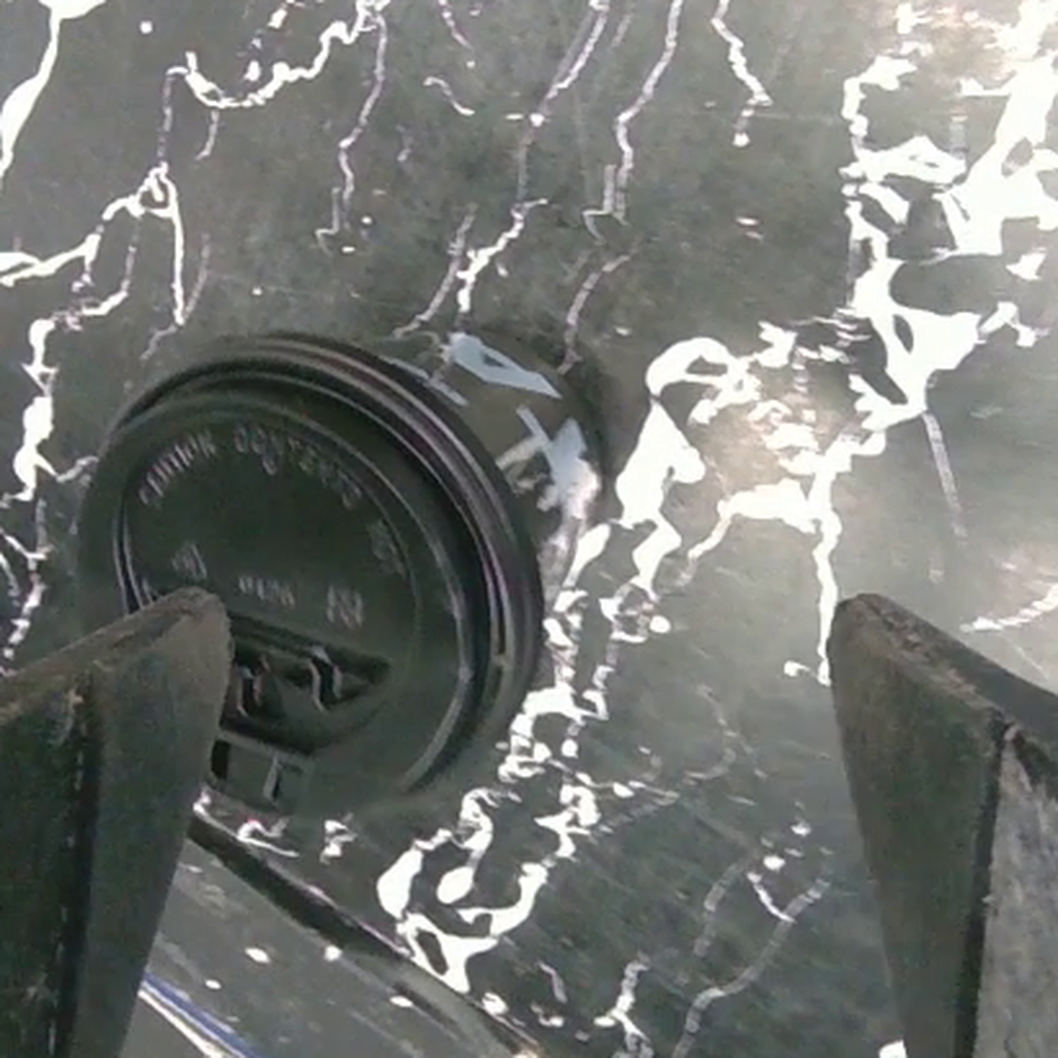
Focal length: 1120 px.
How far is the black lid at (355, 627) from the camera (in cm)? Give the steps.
Real size: about 8.0 cm
Edges: (175, 380), (454, 761)
Apparent size = sqrt((454 - 175)^2 + (761 - 380)^2) = 472 px
Depth = focal length * real size / apparent size = 1120 * 8.0 / 472 = 19.0 cm
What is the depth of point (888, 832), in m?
0.125
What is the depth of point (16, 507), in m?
0.340
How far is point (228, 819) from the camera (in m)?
0.351
